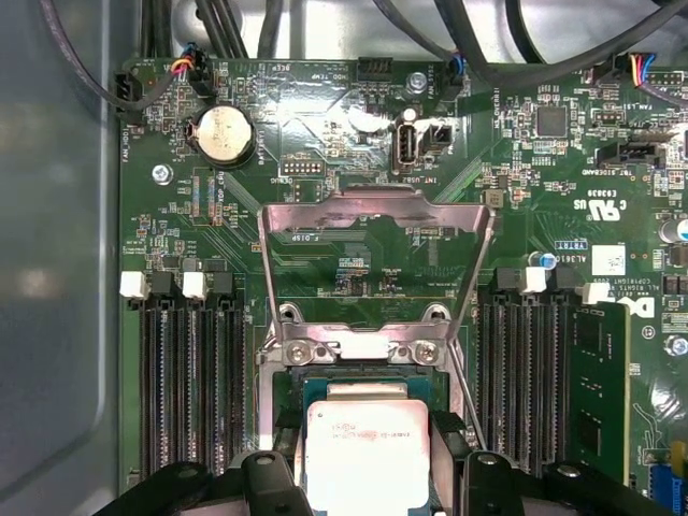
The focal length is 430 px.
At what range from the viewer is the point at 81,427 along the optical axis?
138 mm

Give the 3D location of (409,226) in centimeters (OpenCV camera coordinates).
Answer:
(2.5, -1.4, 16.1)

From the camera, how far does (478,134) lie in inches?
6.37

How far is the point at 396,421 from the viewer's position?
0.488 feet

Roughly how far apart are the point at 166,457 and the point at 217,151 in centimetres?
11.4

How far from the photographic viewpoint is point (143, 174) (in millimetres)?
158

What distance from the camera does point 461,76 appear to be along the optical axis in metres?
0.145

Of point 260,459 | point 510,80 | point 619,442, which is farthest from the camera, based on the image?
point 510,80

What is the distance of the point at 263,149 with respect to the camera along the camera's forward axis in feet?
0.524

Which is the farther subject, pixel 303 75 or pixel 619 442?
pixel 303 75

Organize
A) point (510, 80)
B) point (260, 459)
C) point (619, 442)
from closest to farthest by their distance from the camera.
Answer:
point (260, 459), point (619, 442), point (510, 80)

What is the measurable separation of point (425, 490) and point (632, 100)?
0.166 metres

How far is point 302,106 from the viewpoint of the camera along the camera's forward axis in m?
0.160

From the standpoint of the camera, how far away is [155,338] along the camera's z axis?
0.155 metres

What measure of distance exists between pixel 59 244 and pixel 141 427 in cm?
7.3

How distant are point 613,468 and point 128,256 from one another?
180 mm

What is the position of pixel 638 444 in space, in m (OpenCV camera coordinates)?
(0.114, 0.070, 0.163)

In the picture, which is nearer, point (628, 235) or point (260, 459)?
point (260, 459)

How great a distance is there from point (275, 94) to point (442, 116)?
0.209 ft

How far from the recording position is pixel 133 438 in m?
0.157

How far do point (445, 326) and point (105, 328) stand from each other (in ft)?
0.405

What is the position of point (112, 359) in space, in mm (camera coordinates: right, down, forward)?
(-84, 35, 155)

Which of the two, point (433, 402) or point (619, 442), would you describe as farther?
point (433, 402)
